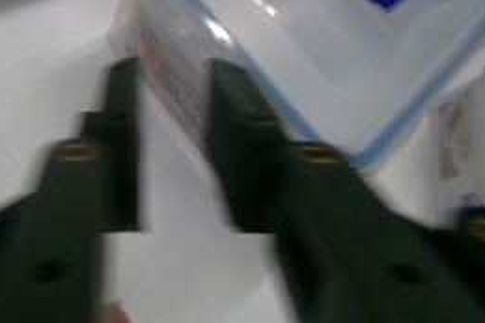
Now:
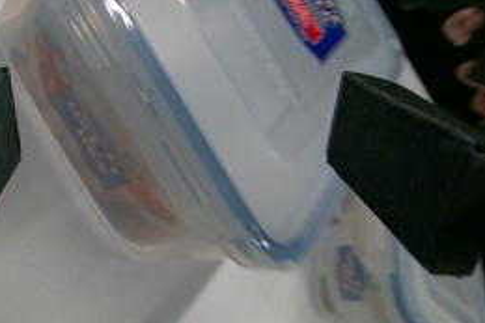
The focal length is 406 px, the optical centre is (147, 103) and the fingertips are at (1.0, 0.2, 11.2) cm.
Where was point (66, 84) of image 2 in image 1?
[165, 63]
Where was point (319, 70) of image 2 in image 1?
[386, 17]
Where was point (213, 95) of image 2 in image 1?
[274, 49]
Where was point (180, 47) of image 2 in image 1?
[240, 17]
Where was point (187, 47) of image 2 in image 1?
[245, 15]
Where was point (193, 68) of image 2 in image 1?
[253, 30]
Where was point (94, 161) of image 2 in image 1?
[194, 118]
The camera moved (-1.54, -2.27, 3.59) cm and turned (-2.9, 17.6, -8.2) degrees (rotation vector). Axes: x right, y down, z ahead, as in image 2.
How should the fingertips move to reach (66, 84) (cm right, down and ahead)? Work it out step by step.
Match in image 1: (165, 63)
Lens distortion: small
Without the rotation = (165, 63) rotated by (2.9, -17.6, 8.2) degrees = (45, 34)
Parallax in y = 34 - 84 = -50 px
Pixels from centre = 34 - 103 = -69 px
Depth = (focal length · move down - pixels from centre · move ahead) / parallax = (406 · (-2.27) - (-69) · 3.59) / (-50) = (-921.62 - (-247.71)) / (-50) = -673.91 / (-50) = 13.5 cm
Right of the camera = (x - centre x) · depth / focal length = (66 - 147) · 13.5 / 406 = -2.7 cm
Down from the camera = (y - centre y) · depth / focal length = (84 - 103) · 13.5 / 406 = -0.6 cm
From the fingertips = (right, down, depth) - fingertips = (-2.7, -0.6, 13.5) - (1.0, 0.2, 11.2) = (-3.7, -0.8, 2.3) cm
If I closed now, would that point be between the fingertips? no
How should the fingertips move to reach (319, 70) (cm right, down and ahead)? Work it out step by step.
Match in image 1: (386, 17)
Lens distortion: small
Without the rotation = (386, 17) rotated by (2.9, -17.6, 8.2) degrees = (251, 30)
Parallax in x = 251 - 319 = -68 px
Pixels from centre = 251 - 147 = 104 px
Depth = (focal length · move right - pixels from centre · move ahead) / parallax = (406 · (-1.54) - 104 · 3.59) / (-68) = (-625.24 - 373.36) / (-68) = -998.6 / (-68) = 14.7 cm
Right of the camera = (x - centre x) · depth / focal length = (319 - 147) · 14.7 / 406 = 6.2 cm
Down from the camera = (y - centre y) · depth / focal length = (70 - 103) · 14.7 / 406 = -1.2 cm
From the fingertips = (right, down, depth) - fingertips = (6.2, -1.2, 14.7) - (1.0, 0.2, 11.2) = (5.2, -1.4, 3.5) cm
If I closed now, would that point be between the fingertips? no
